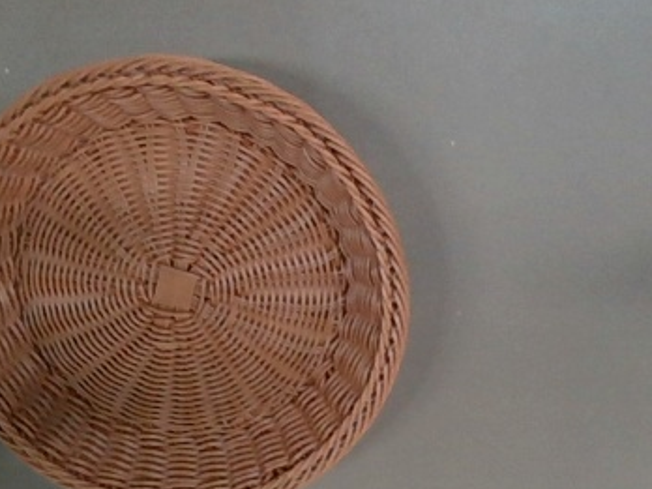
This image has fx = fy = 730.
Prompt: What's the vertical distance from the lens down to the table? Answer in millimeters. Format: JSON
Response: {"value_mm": 471}

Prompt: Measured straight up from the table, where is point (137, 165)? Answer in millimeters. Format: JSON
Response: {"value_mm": 16}

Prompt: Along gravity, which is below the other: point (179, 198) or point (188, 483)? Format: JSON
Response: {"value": "point (179, 198)"}

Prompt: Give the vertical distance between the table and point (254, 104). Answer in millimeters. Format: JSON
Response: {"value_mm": 59}

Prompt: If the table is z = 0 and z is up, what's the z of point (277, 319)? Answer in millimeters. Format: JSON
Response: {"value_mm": 15}

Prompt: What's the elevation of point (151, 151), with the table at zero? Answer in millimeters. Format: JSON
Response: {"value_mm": 16}

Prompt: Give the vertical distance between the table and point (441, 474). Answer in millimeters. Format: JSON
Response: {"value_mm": 0}

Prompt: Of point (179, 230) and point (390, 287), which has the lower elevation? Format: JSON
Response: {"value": "point (179, 230)"}

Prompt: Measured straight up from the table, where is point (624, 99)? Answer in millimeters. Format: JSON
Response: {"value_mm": 0}

